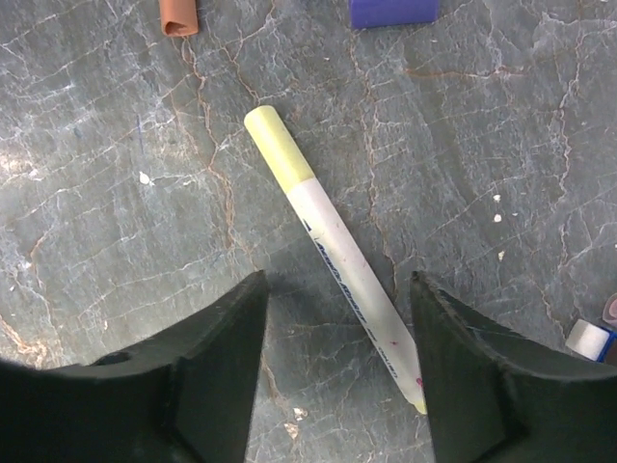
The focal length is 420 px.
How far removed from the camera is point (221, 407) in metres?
0.087

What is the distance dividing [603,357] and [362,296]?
85 mm

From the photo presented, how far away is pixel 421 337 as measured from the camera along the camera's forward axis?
0.114 metres

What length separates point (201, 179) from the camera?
0.526ft

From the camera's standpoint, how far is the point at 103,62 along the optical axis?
0.163 m

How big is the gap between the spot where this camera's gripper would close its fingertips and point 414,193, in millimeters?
42

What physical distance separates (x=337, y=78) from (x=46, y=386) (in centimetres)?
13.5

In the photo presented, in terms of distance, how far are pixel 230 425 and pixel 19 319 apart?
12.4cm

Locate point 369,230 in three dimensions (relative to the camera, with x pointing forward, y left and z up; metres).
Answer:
(0.152, -0.023, 0.001)

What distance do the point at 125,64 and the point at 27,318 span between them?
0.348 feet

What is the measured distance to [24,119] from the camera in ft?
0.553

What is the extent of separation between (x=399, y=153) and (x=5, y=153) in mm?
151

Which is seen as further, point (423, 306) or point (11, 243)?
point (11, 243)

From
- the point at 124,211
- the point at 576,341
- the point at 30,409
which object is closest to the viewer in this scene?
the point at 30,409

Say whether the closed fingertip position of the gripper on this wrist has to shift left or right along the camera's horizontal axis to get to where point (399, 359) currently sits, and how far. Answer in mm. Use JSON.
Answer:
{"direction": "right", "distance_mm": 23}

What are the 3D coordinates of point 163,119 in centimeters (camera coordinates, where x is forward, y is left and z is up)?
(16.1, 5.4, 4.2)

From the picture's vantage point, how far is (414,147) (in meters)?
0.149

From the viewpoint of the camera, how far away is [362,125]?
0.151m

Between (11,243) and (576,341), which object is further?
(11,243)

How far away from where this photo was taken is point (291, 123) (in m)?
0.155

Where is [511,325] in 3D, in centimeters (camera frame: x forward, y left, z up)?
(14.7, -7.5, -3.5)

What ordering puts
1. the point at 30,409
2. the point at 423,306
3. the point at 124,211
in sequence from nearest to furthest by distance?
the point at 30,409 → the point at 423,306 → the point at 124,211

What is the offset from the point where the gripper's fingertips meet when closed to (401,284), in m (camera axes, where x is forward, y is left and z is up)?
(0.003, -0.024, -0.002)

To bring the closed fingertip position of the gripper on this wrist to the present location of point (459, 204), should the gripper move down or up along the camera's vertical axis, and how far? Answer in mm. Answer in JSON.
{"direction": "up", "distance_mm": 27}

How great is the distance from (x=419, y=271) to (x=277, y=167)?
0.206 ft

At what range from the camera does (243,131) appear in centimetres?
15.7

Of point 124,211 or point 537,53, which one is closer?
point 537,53
